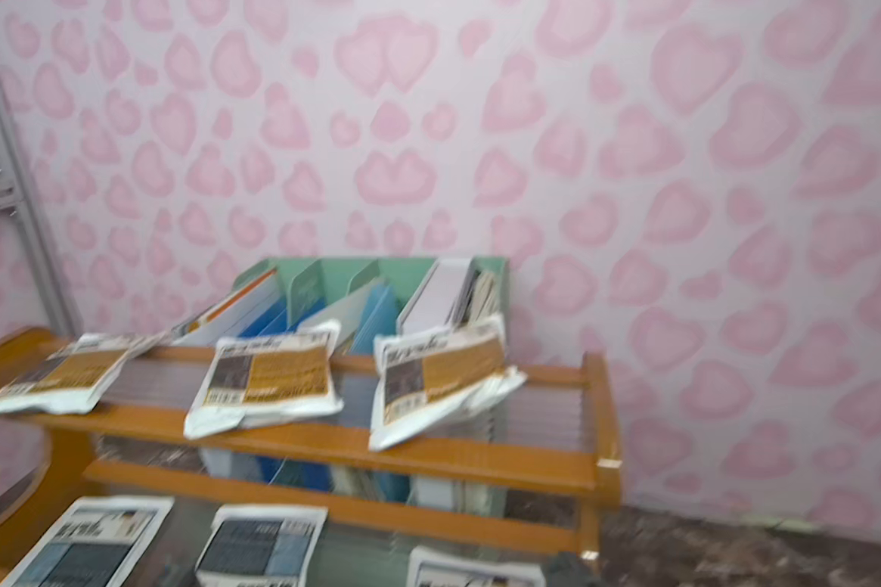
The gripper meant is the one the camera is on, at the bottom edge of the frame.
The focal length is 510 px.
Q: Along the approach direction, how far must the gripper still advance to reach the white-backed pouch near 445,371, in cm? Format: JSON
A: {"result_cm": 19.5}
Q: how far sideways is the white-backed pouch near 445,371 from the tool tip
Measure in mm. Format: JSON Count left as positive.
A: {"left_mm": -43}
